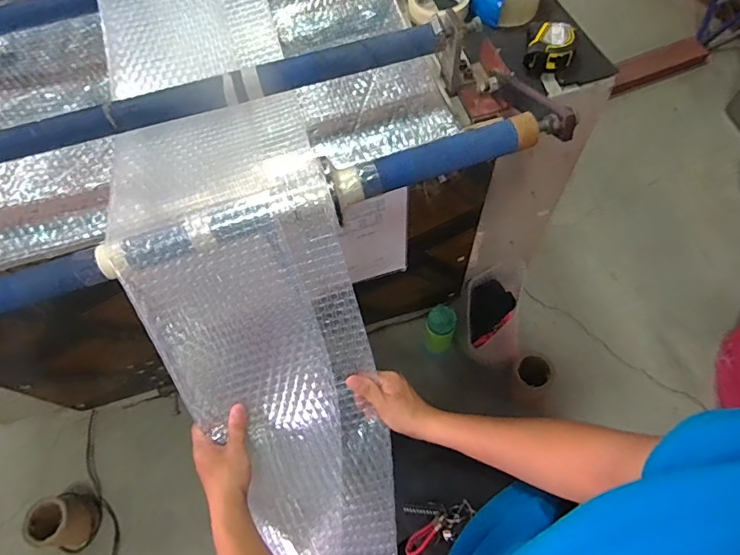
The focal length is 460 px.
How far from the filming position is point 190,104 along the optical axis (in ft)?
1.84

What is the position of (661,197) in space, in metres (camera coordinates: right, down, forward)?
(0.895, -0.247, 1.416)

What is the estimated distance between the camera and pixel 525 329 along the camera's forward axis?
51.91 inches

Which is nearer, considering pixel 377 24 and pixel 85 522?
pixel 377 24

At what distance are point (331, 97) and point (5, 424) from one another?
1.26 metres

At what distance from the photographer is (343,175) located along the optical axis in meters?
0.48

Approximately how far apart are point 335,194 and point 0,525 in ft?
4.43

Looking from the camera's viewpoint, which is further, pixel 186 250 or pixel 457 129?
pixel 457 129

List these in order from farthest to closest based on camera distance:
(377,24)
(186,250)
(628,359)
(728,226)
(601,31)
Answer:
(601,31) > (728,226) > (628,359) > (377,24) > (186,250)

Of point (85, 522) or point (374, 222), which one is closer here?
point (374, 222)

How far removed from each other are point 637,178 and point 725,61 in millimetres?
718

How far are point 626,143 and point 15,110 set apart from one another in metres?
1.54

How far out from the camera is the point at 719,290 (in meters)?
1.30

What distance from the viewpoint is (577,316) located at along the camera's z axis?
1.28m

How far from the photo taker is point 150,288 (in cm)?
47.8

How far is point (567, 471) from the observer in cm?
41.9

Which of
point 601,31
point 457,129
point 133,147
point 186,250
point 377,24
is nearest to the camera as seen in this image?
point 186,250

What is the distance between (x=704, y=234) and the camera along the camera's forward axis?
54.24 inches

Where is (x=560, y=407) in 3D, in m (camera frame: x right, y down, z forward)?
(0.505, 0.344, 1.223)

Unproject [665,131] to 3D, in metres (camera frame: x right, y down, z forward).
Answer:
(0.946, -0.468, 1.480)

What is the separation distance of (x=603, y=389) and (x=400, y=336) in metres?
0.56

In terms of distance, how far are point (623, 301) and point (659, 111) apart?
2.279 ft

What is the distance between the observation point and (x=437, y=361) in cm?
124.0
